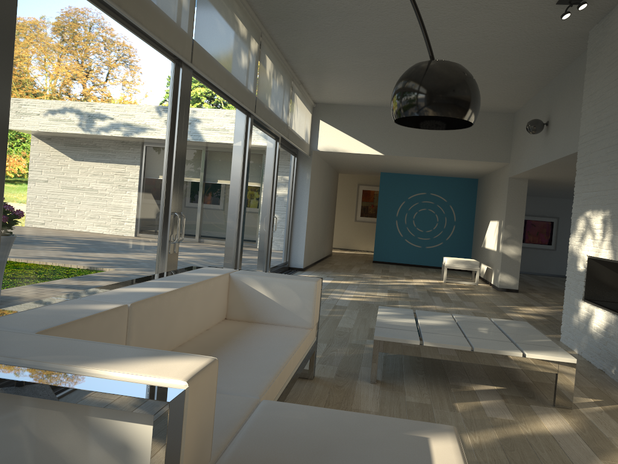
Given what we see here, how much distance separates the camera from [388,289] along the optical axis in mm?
8219

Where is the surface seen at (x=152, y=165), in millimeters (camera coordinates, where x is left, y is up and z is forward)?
(1076, 408, 3690)

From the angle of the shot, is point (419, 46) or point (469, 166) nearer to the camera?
point (419, 46)

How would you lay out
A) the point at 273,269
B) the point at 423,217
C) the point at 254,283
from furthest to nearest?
the point at 423,217 > the point at 273,269 > the point at 254,283

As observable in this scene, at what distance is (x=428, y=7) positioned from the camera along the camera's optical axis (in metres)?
4.98

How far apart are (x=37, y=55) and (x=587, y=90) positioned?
478 cm

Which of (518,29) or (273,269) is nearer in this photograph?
(518,29)

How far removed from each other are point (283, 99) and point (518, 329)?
14.6ft

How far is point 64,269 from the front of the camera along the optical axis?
9.13ft

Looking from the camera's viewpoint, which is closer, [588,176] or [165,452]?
[165,452]

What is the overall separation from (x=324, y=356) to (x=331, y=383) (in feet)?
2.02

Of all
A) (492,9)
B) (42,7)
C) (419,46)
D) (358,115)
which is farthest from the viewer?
(358,115)

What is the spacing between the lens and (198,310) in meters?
2.73

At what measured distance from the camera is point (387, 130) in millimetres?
9473

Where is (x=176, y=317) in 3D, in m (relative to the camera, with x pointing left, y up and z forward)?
(0.61, -0.42, 2.45)

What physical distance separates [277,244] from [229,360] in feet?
21.4

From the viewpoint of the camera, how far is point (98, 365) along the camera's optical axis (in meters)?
1.24

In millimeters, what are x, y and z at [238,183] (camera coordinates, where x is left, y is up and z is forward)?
(757, 445, 5714)

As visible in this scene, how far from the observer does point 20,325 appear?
1.55 m

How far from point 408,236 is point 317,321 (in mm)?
9807

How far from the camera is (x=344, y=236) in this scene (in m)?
16.9

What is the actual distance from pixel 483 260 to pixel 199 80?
8.14 meters

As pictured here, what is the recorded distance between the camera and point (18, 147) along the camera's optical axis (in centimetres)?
237
